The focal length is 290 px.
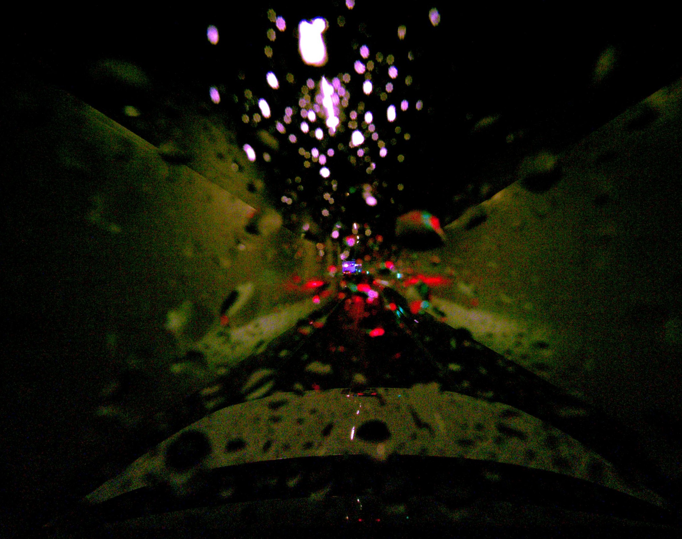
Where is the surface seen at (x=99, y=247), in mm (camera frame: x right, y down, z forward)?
(-2133, -185, 2739)

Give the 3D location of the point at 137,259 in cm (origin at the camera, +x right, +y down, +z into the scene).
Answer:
(-209, -10, 316)

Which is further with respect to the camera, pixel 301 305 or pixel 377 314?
pixel 377 314

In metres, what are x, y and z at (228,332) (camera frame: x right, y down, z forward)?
(-1.89, 1.05, 5.02)

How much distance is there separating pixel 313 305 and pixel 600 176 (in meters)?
11.0

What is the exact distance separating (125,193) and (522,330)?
5538 millimetres

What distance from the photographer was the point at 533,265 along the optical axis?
13.6 ft

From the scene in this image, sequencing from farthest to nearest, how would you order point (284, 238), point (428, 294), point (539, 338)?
point (428, 294), point (284, 238), point (539, 338)

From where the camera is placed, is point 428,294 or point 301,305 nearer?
point 301,305

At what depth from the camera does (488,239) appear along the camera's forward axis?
568cm

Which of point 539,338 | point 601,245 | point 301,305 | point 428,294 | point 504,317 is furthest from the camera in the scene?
point 428,294

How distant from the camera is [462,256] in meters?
7.28

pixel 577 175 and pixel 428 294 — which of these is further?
pixel 428 294

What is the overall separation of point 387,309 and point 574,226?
10.4m

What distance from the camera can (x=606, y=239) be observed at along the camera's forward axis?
2848mm

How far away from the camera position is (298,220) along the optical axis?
10592mm

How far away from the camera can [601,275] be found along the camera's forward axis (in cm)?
293

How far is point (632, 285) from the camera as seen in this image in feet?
8.38

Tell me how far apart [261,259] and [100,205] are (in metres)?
4.02

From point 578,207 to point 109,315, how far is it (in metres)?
5.00

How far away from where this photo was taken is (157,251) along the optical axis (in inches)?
135

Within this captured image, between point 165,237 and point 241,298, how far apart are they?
219cm

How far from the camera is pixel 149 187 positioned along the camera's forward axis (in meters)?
3.38
